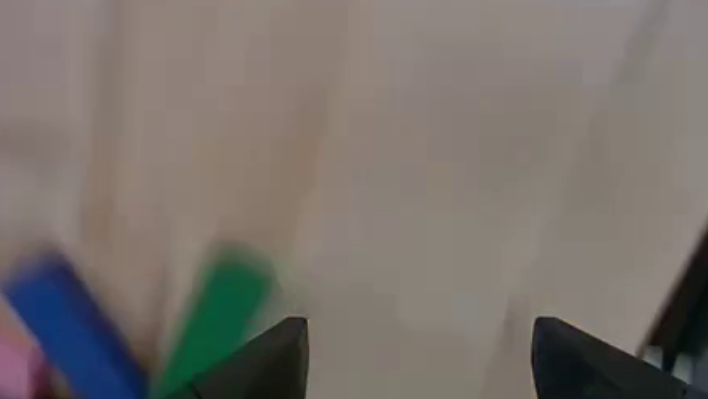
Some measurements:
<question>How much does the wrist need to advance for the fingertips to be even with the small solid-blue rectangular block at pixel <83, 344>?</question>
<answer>Roughly 10.2 cm ahead of the tips.</answer>
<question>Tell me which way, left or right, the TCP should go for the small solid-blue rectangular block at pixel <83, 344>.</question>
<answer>Left, no doubt.</answer>
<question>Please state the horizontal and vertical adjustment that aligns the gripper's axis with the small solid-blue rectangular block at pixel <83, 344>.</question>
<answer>It's 13.7 cm left and 5.9 cm down in the gripper's frame.</answer>
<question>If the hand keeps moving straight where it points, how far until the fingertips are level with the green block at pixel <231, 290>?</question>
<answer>9.9 cm.</answer>
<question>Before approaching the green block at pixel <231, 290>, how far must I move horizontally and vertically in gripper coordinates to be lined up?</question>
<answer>In the end effector's frame, pointing the fingers straight at the green block at pixel <231, 290> calls for a shift of 7.0 cm left and 3.2 cm down.</answer>
